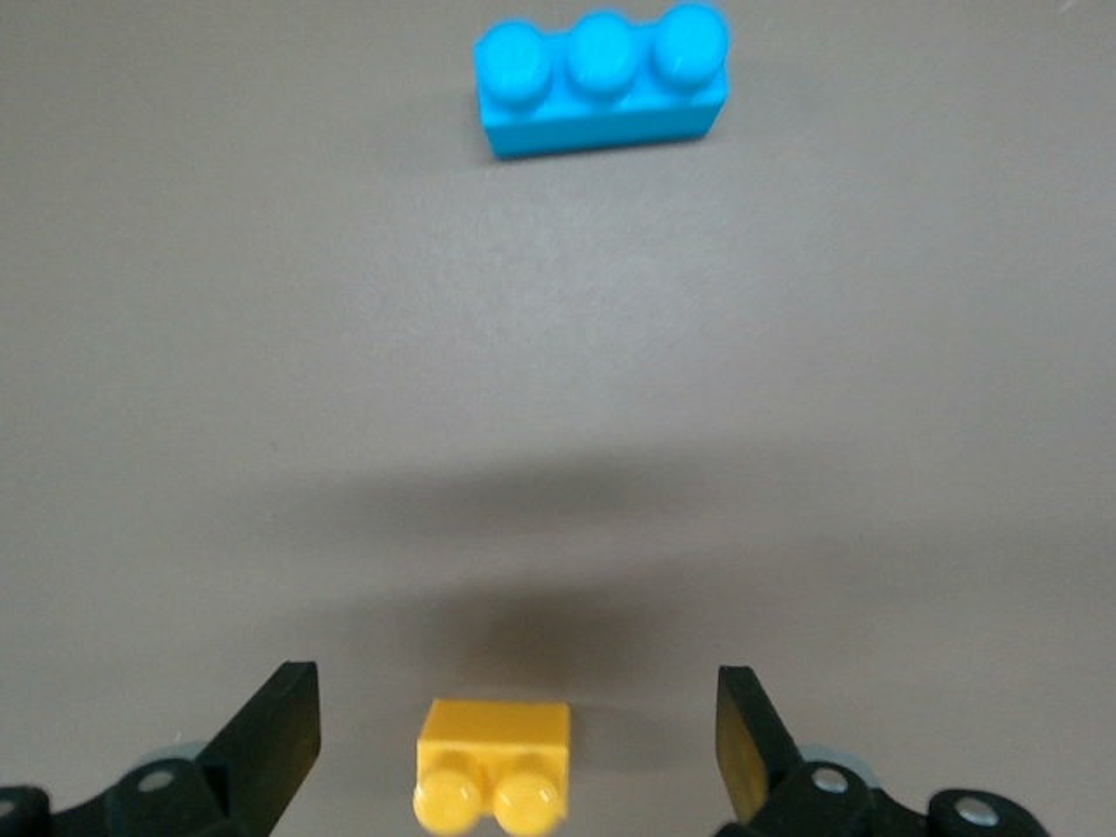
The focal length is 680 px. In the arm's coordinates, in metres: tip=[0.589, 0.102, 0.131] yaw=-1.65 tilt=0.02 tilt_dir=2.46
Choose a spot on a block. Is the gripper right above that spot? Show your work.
Block: pixel (611, 82)
Where the gripper would land: (544, 533)
Gap right in the picture ≈ 0.029 m
Gap up in the picture ≈ 0.176 m
Picture right, in the arm's axes = (cos(yaw), sin(yaw)) = (cos(-1.65), sin(-1.65)) = (-0.079, -0.997)
Picture up, in the arm's axes = (-sin(yaw), cos(yaw)) = (0.997, -0.079)
Move = gap right × picture right + gap up × picture up = 0.029 × (-0.079, -0.997) + 0.176 × (0.997, -0.079) = (0.173, -0.043) m
Target = tip + move = (0.589, 0.102) + (0.173, -0.043) = (0.762, 0.059) m
Distance to move = √(0.173² + (-0.043)²) = 0.178 m
Lined up (within 0.02 m)? 0.178 ≥ 0.02, so no
